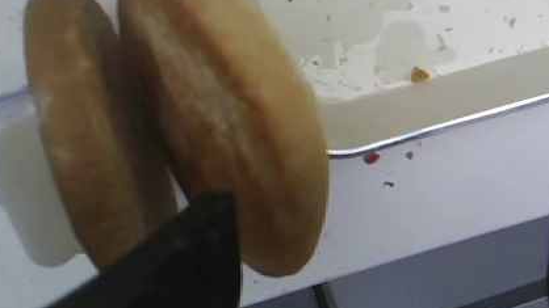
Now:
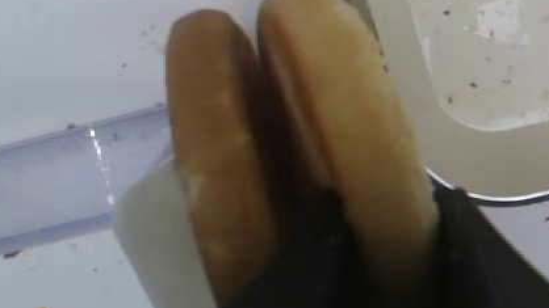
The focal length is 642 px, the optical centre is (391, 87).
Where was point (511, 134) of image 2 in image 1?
[349, 105]
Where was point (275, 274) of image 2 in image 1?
on the gripper
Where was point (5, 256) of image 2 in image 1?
out of view
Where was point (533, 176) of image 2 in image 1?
[366, 133]
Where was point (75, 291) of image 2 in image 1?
out of view
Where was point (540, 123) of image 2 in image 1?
[373, 96]
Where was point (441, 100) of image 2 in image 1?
hidden
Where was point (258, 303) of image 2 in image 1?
on the gripper
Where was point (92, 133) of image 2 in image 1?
out of view
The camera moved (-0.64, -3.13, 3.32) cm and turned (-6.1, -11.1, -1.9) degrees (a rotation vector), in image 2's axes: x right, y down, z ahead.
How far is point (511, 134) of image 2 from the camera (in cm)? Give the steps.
Match in image 1: (349, 105)
Lens distortion: small
Without the rotation = (349, 105) rotated by (6.1, 11.1, 1.9) degrees = (475, 37)
Disparity in y = 37 − 134 = -97 px
Pixels from centre = 37 − 87 = -50 px
Depth = (focal length × move down − pixels from centre × move ahead) / disparity = (642 × (-3.13) − (-50) × 3.32) / (-97) = (-2009.46 − (-166)) / (-97) = -1843.46 / (-97) = 19.0 cm
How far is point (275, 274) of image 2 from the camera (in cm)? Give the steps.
Match in image 1: it moves with the camera, so can't triangulate
Depth by eye ≈ 8.6 cm
